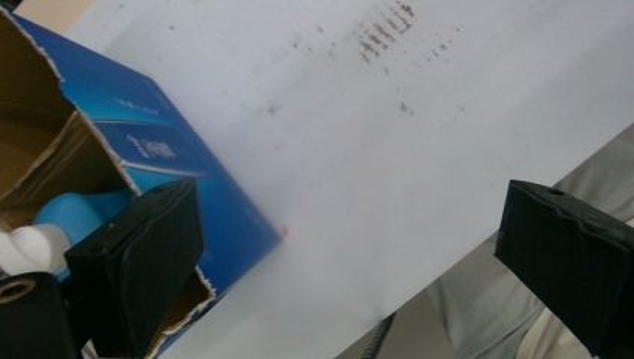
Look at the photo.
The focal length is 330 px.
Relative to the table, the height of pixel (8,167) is 13 cm.
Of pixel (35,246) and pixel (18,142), pixel (18,142) is lower.
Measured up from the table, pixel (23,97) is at 10 cm.
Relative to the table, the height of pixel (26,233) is 19 cm.
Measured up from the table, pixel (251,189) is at 0 cm.
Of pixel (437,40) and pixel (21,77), pixel (437,40) is lower.
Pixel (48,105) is 8 cm above the table.
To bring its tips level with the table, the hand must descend 24 cm.
